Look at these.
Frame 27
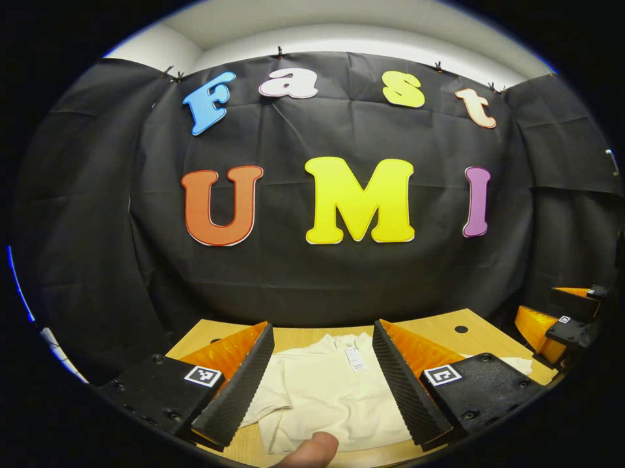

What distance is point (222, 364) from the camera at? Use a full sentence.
Measured from the camera, point (222, 364) is 7.9 centimetres away.

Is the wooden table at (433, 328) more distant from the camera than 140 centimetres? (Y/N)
N

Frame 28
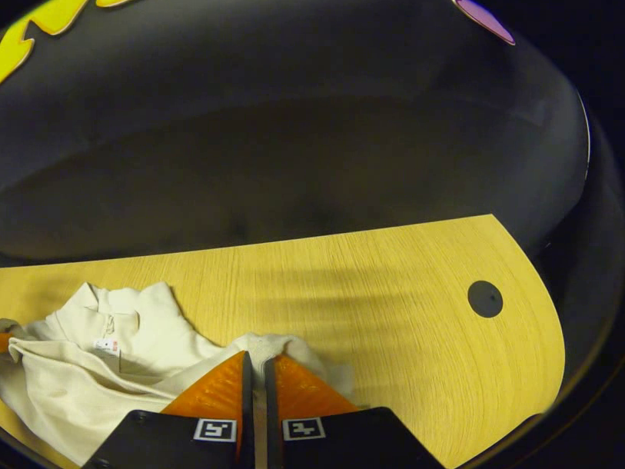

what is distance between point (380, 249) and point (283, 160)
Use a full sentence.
Between point (380, 249) and point (283, 160), the distance is 17.9 centimetres.

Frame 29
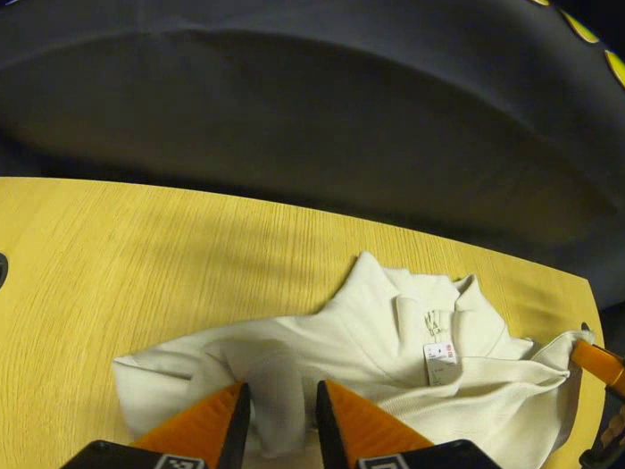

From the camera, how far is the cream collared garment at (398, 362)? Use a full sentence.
By my estimate, the cream collared garment at (398, 362) is 16.5 centimetres from the camera.

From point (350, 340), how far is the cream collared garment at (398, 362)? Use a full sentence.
Taking depth into account, point (350, 340) and the cream collared garment at (398, 362) are 3.9 centimetres apart.

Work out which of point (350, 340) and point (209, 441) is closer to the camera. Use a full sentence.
Of point (209, 441) and point (350, 340), the one nearer the lens is point (209, 441).

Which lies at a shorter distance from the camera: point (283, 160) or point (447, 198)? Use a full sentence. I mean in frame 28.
Between point (283, 160) and point (447, 198), the one that comes first in depth is point (283, 160).

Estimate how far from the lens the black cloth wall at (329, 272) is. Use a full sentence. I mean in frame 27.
The black cloth wall at (329, 272) appears at a camera distance of 61.4 centimetres.

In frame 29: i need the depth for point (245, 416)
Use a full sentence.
The camera sees point (245, 416) at a depth of 9.8 centimetres.

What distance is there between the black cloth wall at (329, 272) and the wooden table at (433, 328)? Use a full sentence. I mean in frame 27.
A straight line from the black cloth wall at (329, 272) to the wooden table at (433, 328) would be 43.8 centimetres long.

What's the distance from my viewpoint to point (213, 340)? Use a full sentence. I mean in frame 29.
Point (213, 340) sits 14.1 centimetres from the camera.

